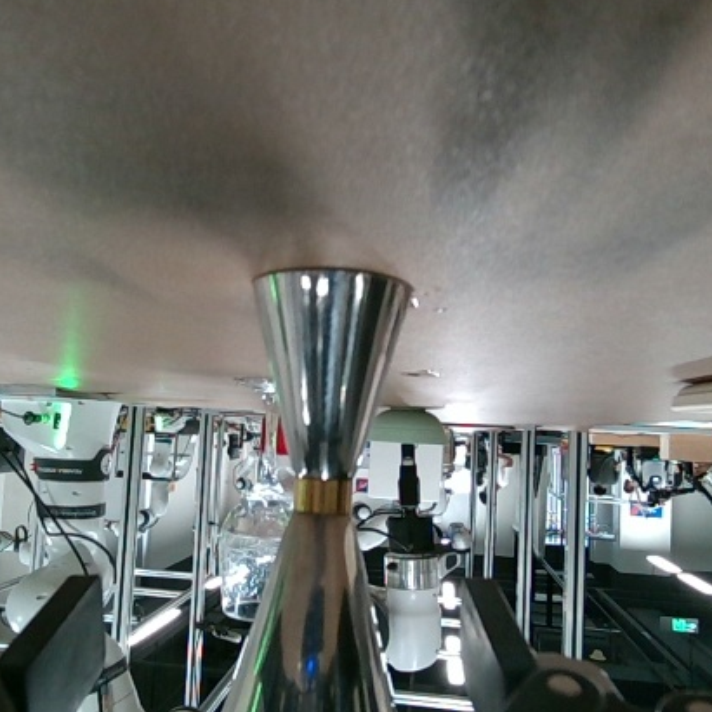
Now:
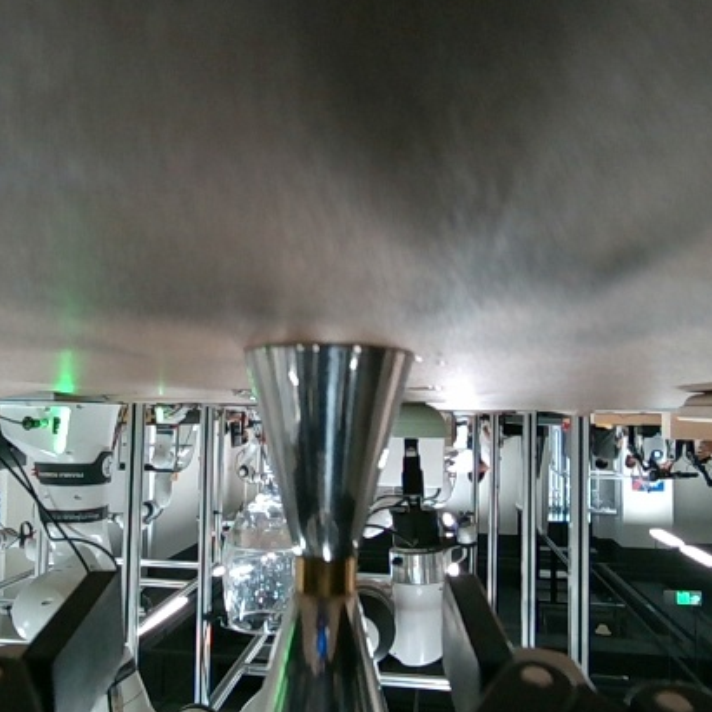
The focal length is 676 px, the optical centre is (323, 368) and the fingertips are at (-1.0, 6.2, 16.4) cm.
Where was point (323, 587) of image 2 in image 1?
[322, 508]
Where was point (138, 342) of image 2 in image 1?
[146, 270]
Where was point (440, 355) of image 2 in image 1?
[438, 293]
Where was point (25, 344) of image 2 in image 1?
[28, 298]
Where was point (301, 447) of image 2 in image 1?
[304, 371]
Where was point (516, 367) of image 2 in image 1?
[515, 324]
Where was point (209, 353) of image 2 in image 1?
[217, 290]
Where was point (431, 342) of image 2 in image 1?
[430, 270]
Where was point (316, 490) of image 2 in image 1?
[317, 413]
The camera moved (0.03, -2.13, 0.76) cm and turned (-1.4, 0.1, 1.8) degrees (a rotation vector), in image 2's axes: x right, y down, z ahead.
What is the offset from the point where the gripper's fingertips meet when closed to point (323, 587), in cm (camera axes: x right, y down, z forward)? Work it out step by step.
In image 1: (322, 508)
Lens distortion: small
With the camera's turn undone = (322, 508) rotated by (1.4, -0.1, -1.8) degrees = (325, 491)
Parallax in y = 491 - 587 = -96 px
Pixels from centre = 491 - 368 = 123 px
Depth = (focal length · move down - pixels from centre · move ahead) / parallax = (676 · (-2.13) - 123 · 0.76) / (-96) = (-1439.88 - 93.48) / (-96) = -1533.36 / (-96) = 16.0 cm
Right of the camera = (x - centre x) · depth / focal length = (323 - 323) · 16.0 / 676 = 0.0 cm
Down from the camera = (y - centre y) · depth / focal length = (587 - 368) · 16.0 / 676 = 5.2 cm
From the fingertips = (right, down, depth) - fingertips = (0.0, 5.2, 16.0) - (-1.0, 6.2, 16.4) = (1.0, -1.0, -0.4) cm
If I closed now, would that point be between the fingertips? maybe
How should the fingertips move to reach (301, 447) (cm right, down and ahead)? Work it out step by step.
In image 1: (304, 371)
Lens distortion: small
With the camera's turn undone = (304, 371) rotated by (1.4, -0.1, -1.8) degrees = (303, 355)
Parallax in y = 355 - 447 = -92 px
Pixels from centre = 355 - 368 = -13 px
Depth = (focal length · move down - pixels from centre · move ahead) / parallax = (676 · (-2.13) - (-13) · 0.76) / (-92) = (-1439.88 - (-9.88)) / (-92) = -1430 / (-92) = 15.5 cm
Right of the camera = (x - centre x) · depth / focal length = (301 - 323) · 15.5 / 676 = -0.5 cm
Down from the camera = (y - centre y) · depth / focal length = (447 - 368) · 15.5 / 676 = 1.8 cm
From the fingertips = (right, down, depth) - fingertips = (-0.5, 1.8, 15.5) - (-1.0, 6.2, 16.4) = (0.5, -4.4, -0.9) cm
If I closed now, would that point be between the fingertips? no
